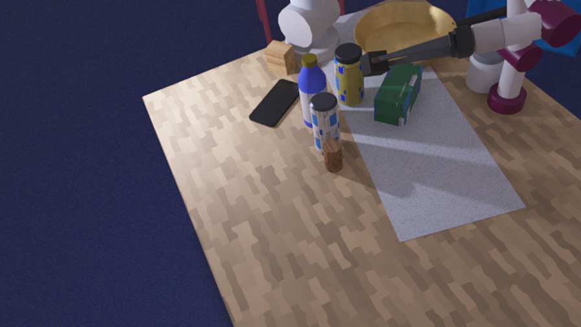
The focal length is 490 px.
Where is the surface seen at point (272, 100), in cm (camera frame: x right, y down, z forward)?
(-4.1, -14.4, 113.5)

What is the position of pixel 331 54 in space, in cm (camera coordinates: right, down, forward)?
(9.9, -26.6, 120.3)

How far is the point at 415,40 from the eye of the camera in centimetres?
120.9

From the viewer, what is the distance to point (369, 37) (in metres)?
1.241

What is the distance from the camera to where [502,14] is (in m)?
1.148

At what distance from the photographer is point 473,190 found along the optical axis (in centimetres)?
91.7

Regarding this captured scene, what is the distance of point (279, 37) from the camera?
8.855ft

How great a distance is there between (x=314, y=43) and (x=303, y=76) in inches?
9.80

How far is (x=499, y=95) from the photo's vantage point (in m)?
1.013

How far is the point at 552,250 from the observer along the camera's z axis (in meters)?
0.823

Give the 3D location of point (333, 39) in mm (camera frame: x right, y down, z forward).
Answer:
(105, -301, 1204)

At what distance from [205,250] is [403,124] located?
1.559 feet

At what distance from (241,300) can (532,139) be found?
2.101 ft

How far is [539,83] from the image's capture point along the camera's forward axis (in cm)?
221.8

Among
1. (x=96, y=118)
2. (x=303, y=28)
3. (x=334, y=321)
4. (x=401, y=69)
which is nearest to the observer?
(x=334, y=321)

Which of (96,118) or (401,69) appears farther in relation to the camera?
(96,118)

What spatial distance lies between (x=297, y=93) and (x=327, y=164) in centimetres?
24.0

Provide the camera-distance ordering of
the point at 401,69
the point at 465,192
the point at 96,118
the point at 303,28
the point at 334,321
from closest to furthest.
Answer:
the point at 334,321
the point at 465,192
the point at 401,69
the point at 303,28
the point at 96,118

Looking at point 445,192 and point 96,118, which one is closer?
point 445,192

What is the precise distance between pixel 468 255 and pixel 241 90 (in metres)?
0.636

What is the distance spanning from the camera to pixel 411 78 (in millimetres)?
1037

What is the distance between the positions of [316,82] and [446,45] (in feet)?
0.963
